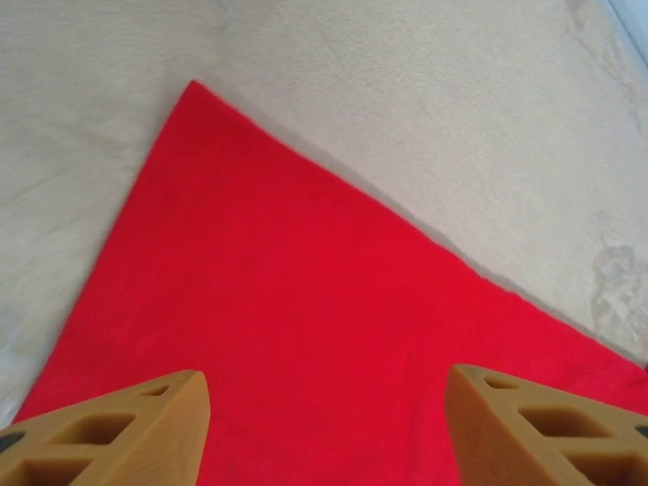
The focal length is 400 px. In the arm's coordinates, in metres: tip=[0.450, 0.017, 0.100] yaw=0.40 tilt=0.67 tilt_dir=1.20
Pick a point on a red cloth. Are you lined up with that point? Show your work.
Red cloth: pixel (248, 268)
Where the gripper would land if lowered straight down: (232, 326)
Error right in the picture ≈ 0.006 m
Error up in the picture ≈ 0.024 m
Picture right, in the arm's axes = (cos(yaw), sin(yaw)) = (cos(0.40), sin(0.40)) = (0.921, 0.389)
Picture up, in the arm's axes = (-sin(yaw), cos(yaw)) = (-0.389, 0.921)
Move = error right × picture right + error up × picture up = 0.006 × (0.921, 0.389) + 0.024 × (-0.389, 0.921) = (-0.004, 0.024) m
Goal = tip + move = (0.450, 0.017) + (-0.004, 0.024) = (0.446, 0.041) m
Length of the move = √((-0.004)² + 0.024²) = 0.024 m
Lined up (within 0.02 m)? 0.024 ≥ 0.02, so no
